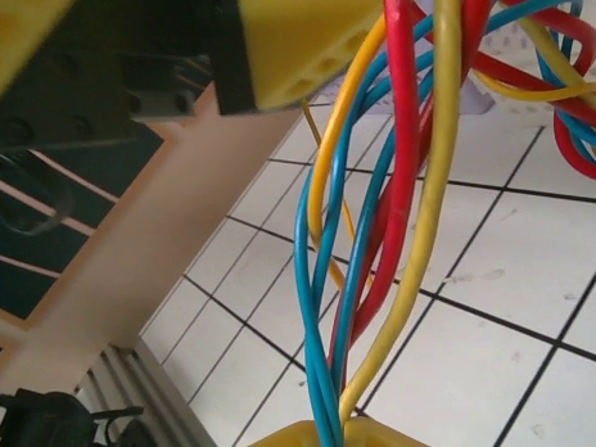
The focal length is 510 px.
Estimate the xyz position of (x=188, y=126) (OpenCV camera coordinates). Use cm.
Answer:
(-15.7, -13.8, 74.9)

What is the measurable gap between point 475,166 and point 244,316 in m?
0.272

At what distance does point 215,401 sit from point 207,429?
0.028 m

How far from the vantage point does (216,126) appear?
76.8cm

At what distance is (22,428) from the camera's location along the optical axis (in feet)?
1.229

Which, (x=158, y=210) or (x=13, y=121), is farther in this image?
(x=158, y=210)

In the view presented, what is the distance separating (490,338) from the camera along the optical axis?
1.029 ft

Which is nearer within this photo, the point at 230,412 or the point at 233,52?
the point at 233,52

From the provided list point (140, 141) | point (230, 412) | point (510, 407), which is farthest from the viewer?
point (140, 141)

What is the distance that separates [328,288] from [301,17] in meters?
0.338

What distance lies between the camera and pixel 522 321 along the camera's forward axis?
0.305m

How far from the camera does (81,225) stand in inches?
27.44

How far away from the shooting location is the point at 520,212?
359 mm

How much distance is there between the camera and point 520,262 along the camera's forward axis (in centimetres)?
33.3

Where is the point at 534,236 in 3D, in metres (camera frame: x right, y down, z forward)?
(0.162, 0.009, 0.337)

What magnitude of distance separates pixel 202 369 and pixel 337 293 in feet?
0.583

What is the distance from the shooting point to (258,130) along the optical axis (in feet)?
2.624

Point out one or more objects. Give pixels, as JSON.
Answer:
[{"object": "cables", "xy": [389, 244]}]
